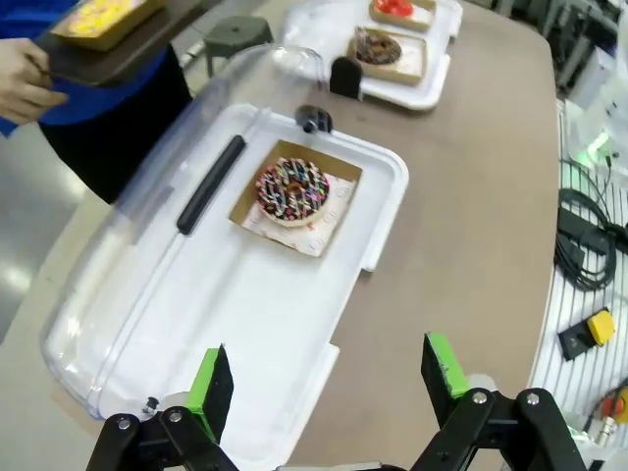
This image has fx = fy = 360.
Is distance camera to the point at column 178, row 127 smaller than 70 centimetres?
Yes.
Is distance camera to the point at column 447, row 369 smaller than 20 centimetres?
Yes.
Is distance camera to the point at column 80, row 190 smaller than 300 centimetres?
Yes.
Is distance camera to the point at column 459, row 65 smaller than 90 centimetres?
Yes.
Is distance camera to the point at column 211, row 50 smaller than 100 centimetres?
No.
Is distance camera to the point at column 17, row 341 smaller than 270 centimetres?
Yes.
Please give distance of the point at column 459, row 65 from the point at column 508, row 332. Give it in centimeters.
51.7
